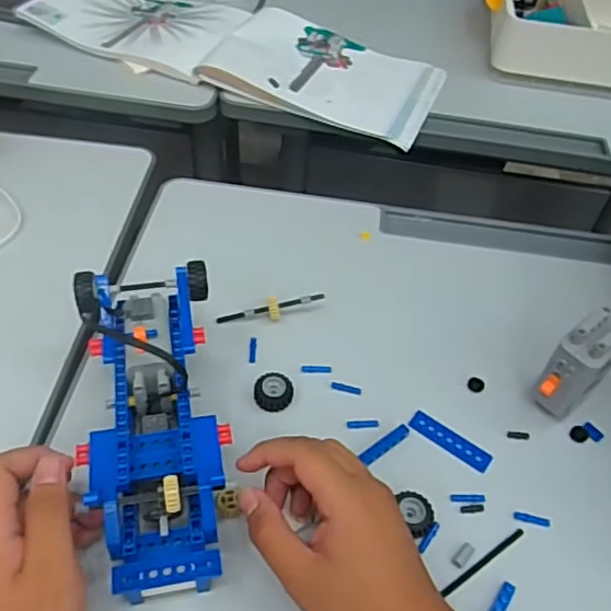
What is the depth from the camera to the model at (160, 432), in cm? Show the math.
Opposite edges: (104, 276), (138, 603)
Real size parallel to the image plane ≈ 21.4 cm
Apparent size = sqrt((138 - 104)^2 + (603 - 276)^2) = 329 px
Focal length ≈ 640 px
Distance from the camera = focal length * real size / apparent size = 640 * 21.4 / 329 = 41.6 cm
